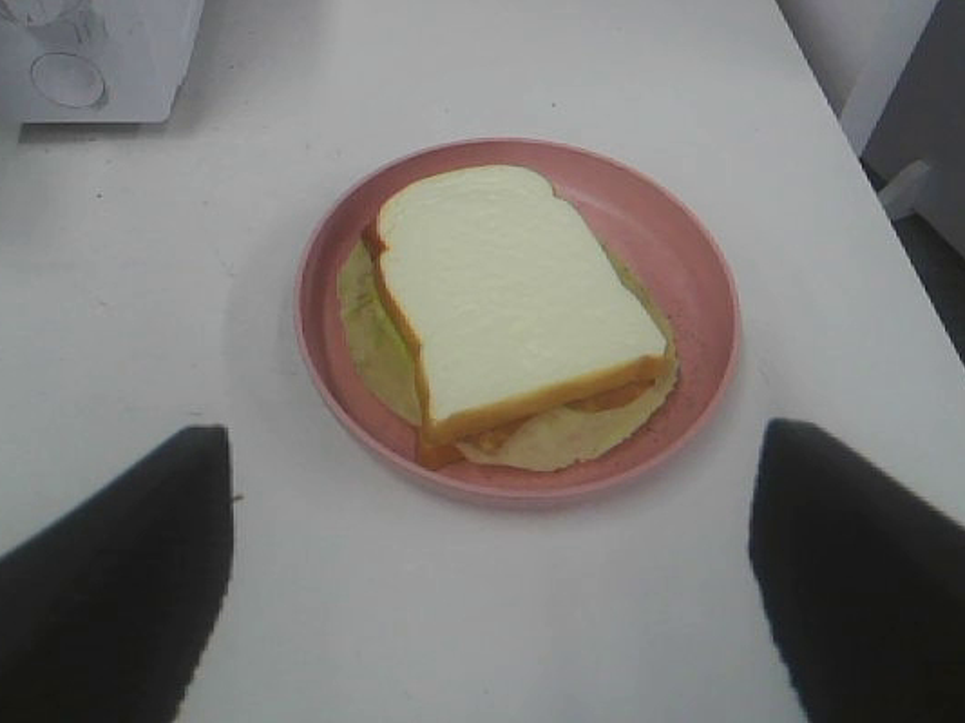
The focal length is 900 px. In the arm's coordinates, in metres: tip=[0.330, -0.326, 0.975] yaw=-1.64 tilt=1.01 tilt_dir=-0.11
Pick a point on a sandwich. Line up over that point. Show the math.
Sandwich: pixel (504, 298)
Where the gripper would land: below the picture
Error right in the picture: about 0.023 m
Error up in the picture: about 0.172 m
Picture right, in the arm's axes = (cos(yaw), sin(yaw)) = (cos(-1.64), sin(-1.64)) = (-0.069, -0.998)
Picture up, in the arm's axes = (-sin(yaw), cos(yaw)) = (0.998, -0.069)
Move = error right * picture right + error up * picture up = 0.023 * (-0.069, -0.998) + 0.172 * (0.998, -0.069) = (0.170, -0.035) m
New position = tip + move = (0.330, -0.326) + (0.170, -0.035) = (0.500, -0.361) m
Distance to move = sqrt(0.170^2 + (-0.035)^2) = 0.174 m
Already lined up (within 0.02 m)? 0.174 >= 0.02, so no
